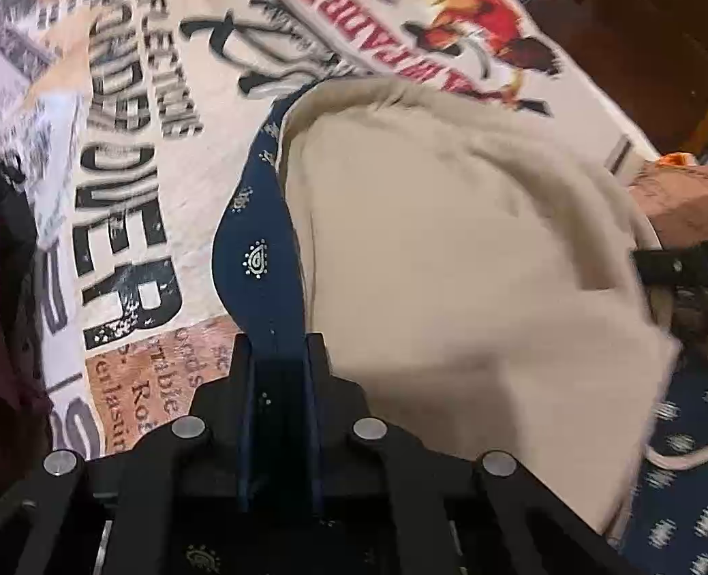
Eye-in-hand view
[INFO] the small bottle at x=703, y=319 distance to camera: no small bottle in this image
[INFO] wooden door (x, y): no wooden door visible
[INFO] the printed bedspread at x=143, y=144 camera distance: 0.18 metres
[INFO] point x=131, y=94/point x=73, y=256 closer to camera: point x=73, y=256
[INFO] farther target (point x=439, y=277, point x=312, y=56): point x=312, y=56
